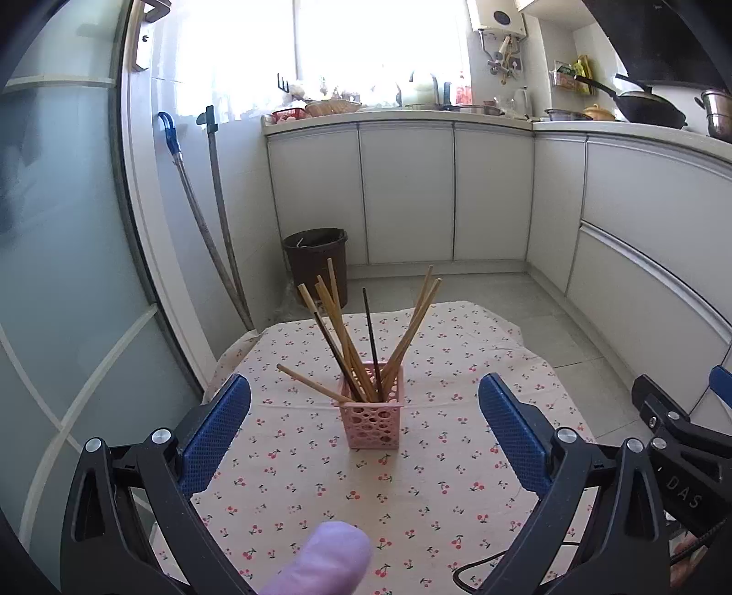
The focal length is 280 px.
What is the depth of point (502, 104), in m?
1.186
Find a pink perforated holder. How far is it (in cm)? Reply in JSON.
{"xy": [369, 424], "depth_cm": 31.0}
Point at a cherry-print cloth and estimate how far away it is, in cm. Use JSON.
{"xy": [440, 503], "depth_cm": 26.1}
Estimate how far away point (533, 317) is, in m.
0.997
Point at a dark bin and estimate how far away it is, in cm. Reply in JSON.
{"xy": [309, 251], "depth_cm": 98.9}
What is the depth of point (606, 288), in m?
0.687
